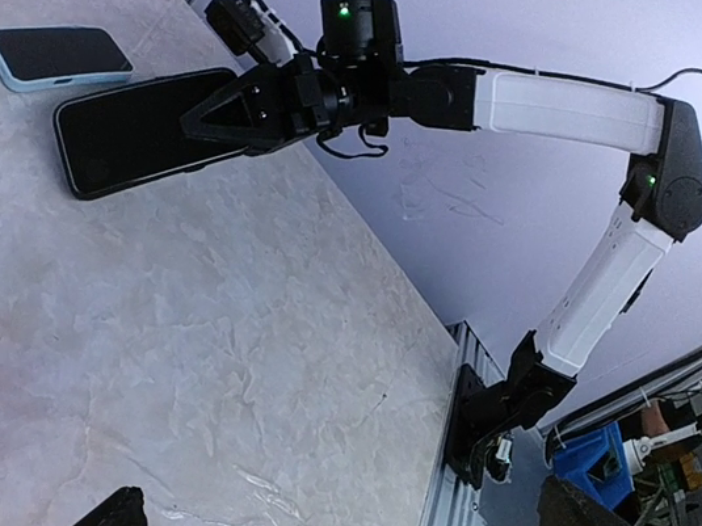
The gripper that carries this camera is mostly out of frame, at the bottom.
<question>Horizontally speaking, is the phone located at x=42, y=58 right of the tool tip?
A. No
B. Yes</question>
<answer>A</answer>
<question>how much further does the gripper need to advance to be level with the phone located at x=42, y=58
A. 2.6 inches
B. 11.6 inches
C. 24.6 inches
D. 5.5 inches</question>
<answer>B</answer>
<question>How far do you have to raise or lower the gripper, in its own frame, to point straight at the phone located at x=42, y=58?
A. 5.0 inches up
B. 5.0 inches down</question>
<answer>A</answer>
